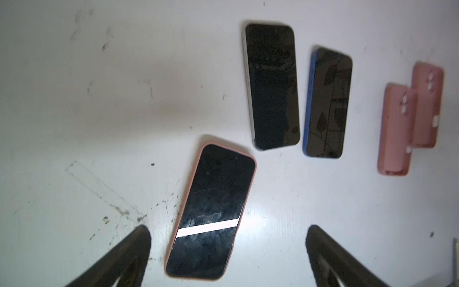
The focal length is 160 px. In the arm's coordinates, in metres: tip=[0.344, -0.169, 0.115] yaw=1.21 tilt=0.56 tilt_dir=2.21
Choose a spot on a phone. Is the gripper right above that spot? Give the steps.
Phone: at (199, 250)
Where the gripper would land: (200, 190)
Error right in the picture ≈ 0.000 m
Error up in the picture ≈ -0.067 m
Picture right, in the arm's axes = (cos(yaw), sin(yaw)) = (cos(1.21), sin(1.21)) = (0.353, 0.936)
Picture up, in the arm's axes = (-sin(yaw), cos(yaw)) = (-0.936, 0.353)
Move = error right × picture right + error up × picture up = 0.000 × (0.353, 0.936) + (-0.067) × (-0.936, 0.353) = (0.063, -0.024) m
New position = tip + move = (0.344, -0.169) + (0.063, -0.024) = (0.407, -0.193) m
Length of the move = √(0.063² + (-0.024)²) = 0.067 m
Lined up (within 0.02 m)? 0.067 ≥ 0.02, so no
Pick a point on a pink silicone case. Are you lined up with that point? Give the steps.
Pink silicone case: at (400, 97)
Where the gripper would land: (200, 190)
Error right in the picture ≈ 0.366 m
Error up in the picture ≈ 0.129 m
Picture right, in the arm's axes = (cos(yaw), sin(yaw)) = (cos(1.21), sin(1.21)) = (0.353, 0.936)
Picture up, in the arm's axes = (-sin(yaw), cos(yaw)) = (-0.936, 0.353)
Move = error right × picture right + error up × picture up = 0.366 × (0.353, 0.936) + 0.129 × (-0.936, 0.353) = (0.008, 0.388) m
New position = tip + move = (0.344, -0.169) + (0.008, 0.388) = (0.352, 0.219) m
Length of the move = √(0.008² + 0.388²) = 0.388 m
Lined up (within 0.02 m)? 0.388 ≥ 0.02, so no
